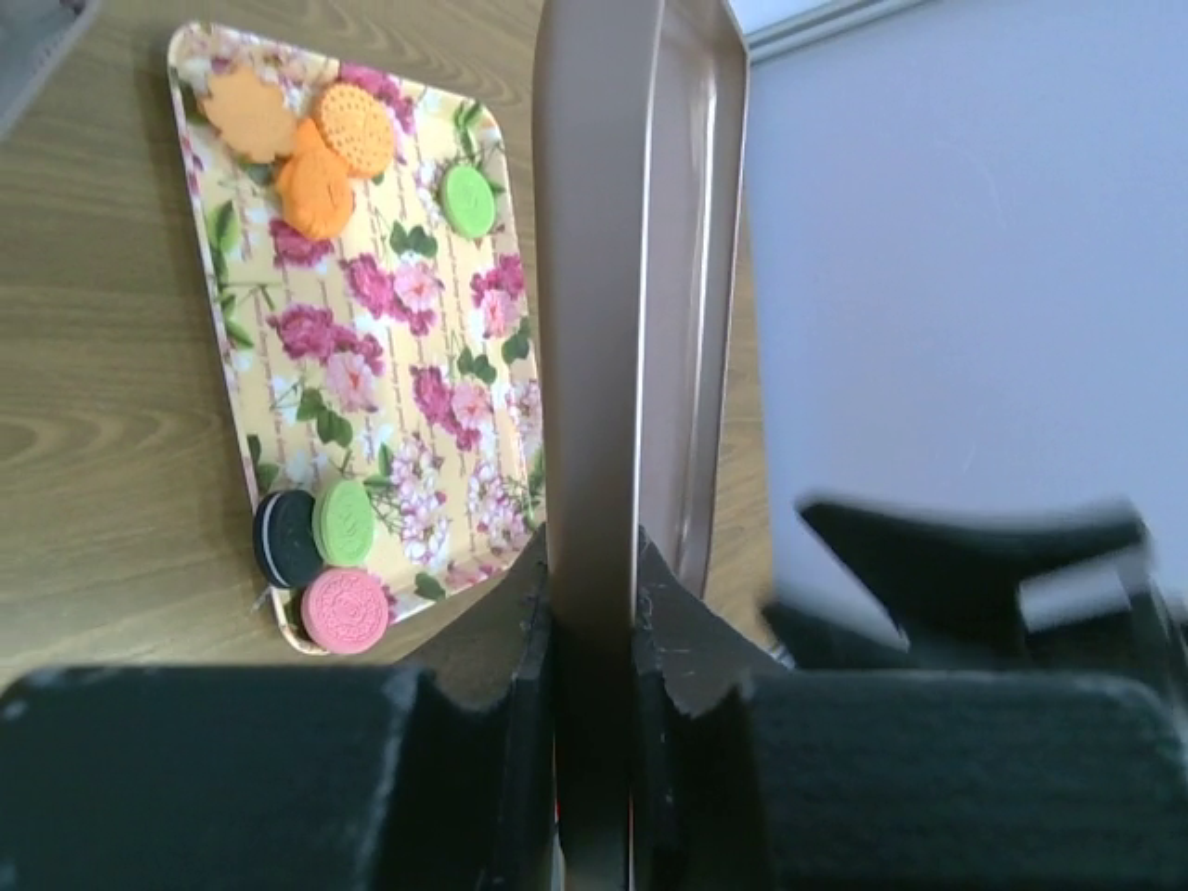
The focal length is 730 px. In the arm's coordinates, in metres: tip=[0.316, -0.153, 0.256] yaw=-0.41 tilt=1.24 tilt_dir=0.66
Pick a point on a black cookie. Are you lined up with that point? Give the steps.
Black cookie: at (286, 555)
Spot straight below the gripper: (103, 532)
Offset right in the picture ≈ 0.064 m
Offset up in the picture ≈ -0.011 m
Picture right, in the arm's axes = (cos(yaw), sin(yaw)) = (cos(-0.41), sin(-0.41)) = (0.917, -0.399)
Picture up, in the arm's axes = (-sin(yaw), cos(yaw)) = (0.399, 0.917)
Move = offset right * picture right + offset up * picture up = 0.064 * (0.917, -0.399) + (-0.011) * (0.399, 0.917) = (0.054, -0.036) m
Goal = tip + move = (0.316, -0.153) + (0.054, -0.036) = (0.370, -0.189) m
Length of the move = sqrt(0.054^2 + (-0.036)^2) = 0.065 m
Lined up (within 0.02 m)? 0.065 >= 0.02, so no
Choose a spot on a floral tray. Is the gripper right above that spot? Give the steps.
Floral tray: at (377, 344)
Spot straight below the gripper: (103, 532)
Offset right in the picture ≈ 0.128 m
Offset up in the picture ≈ 0.102 m
Picture right, in the arm's axes = (cos(yaw), sin(yaw)) = (cos(-0.41), sin(-0.41)) = (0.917, -0.399)
Picture up, in the arm's axes = (-sin(yaw), cos(yaw)) = (0.399, 0.917)
Move = offset right * picture right + offset up * picture up = 0.128 * (0.917, -0.399) + 0.102 * (0.399, 0.917) = (0.158, 0.042) m
Goal = tip + move = (0.316, -0.153) + (0.158, 0.042) = (0.474, -0.111) m
Length of the move = sqrt(0.158^2 + 0.042^2) = 0.163 m
Lined up (within 0.02 m)? 0.163 >= 0.02, so no
